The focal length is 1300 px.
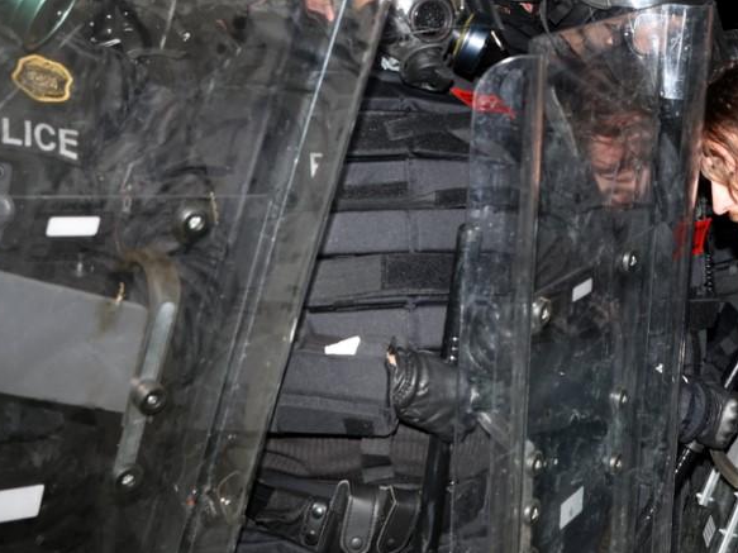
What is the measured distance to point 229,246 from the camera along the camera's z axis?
2197 mm

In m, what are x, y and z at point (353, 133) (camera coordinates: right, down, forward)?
(-0.03, -0.30, 2.74)

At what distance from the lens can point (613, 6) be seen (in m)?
3.88

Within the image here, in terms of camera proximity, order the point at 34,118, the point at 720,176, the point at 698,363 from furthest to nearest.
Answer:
1. the point at 698,363
2. the point at 720,176
3. the point at 34,118

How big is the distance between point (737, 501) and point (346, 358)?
42.8 inches

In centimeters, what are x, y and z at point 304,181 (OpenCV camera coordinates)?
(-11, -16, 226)

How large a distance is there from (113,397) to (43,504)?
0.19m

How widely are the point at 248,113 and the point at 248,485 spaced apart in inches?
27.3

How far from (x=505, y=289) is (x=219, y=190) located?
1.72 feet

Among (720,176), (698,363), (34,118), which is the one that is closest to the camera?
(34,118)

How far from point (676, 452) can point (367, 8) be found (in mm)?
1267

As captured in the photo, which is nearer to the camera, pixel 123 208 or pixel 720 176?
pixel 123 208

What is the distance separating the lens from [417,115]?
2847 mm

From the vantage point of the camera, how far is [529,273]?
7.50ft

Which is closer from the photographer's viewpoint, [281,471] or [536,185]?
[536,185]

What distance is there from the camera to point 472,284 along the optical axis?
232 centimetres

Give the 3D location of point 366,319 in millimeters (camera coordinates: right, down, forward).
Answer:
(-4, 90, 2748)

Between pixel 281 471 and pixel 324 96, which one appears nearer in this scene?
pixel 324 96

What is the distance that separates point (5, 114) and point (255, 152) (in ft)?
1.43

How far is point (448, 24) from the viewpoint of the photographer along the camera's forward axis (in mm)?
2650

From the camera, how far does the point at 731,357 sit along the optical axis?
3.68 meters

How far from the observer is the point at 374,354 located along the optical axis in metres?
2.68

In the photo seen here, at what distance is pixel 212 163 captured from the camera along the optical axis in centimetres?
215
